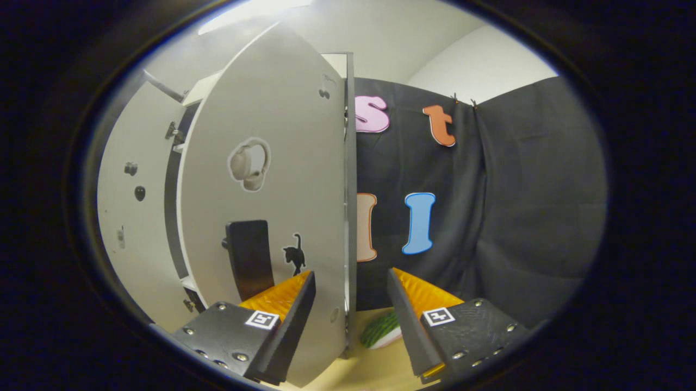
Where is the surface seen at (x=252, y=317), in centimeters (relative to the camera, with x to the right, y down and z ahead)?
(-5.1, 7.0, 6.0)

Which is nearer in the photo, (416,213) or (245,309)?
(245,309)

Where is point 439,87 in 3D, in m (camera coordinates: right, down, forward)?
(0.884, -1.247, 1.192)

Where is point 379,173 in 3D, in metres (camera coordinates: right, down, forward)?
(0.130, -0.125, 0.713)

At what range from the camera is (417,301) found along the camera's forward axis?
0.081 metres

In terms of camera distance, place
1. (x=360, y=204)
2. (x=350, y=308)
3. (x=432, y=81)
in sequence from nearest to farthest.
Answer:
(x=350, y=308) < (x=360, y=204) < (x=432, y=81)

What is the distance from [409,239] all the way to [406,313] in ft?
2.373

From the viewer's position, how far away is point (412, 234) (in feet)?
2.441

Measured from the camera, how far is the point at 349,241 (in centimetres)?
30.9

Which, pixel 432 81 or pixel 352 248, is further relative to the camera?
pixel 432 81

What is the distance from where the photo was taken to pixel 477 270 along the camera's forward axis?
0.755 metres

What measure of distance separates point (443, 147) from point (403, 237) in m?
0.545

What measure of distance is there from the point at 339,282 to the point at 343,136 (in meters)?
0.312

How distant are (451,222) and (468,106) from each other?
892mm

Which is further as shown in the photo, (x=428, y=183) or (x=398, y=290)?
(x=428, y=183)

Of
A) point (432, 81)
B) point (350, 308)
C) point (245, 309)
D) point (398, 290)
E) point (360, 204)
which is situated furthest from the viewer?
point (432, 81)

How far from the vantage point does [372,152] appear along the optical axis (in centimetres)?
70.7

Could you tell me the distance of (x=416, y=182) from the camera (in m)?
0.738

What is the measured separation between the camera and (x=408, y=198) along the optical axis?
734 millimetres

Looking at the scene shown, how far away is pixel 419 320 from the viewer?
6.2 cm

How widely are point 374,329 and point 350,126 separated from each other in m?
0.768

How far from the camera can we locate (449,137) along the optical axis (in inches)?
30.14

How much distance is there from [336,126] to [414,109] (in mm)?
691
